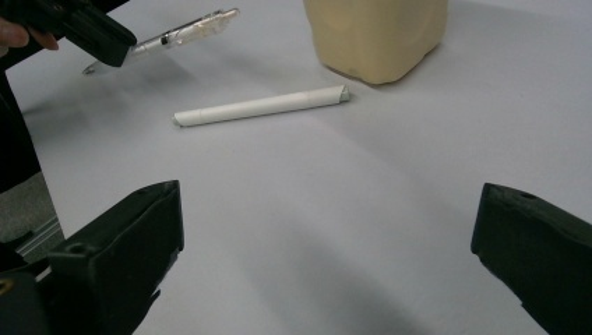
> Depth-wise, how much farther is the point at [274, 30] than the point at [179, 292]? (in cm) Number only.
14.4
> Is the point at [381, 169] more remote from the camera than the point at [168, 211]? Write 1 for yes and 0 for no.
1
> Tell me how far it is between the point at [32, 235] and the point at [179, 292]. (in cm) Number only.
149.4
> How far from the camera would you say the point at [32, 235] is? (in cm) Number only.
124.3
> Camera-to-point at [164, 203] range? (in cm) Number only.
7.5
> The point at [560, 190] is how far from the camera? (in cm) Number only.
14.9
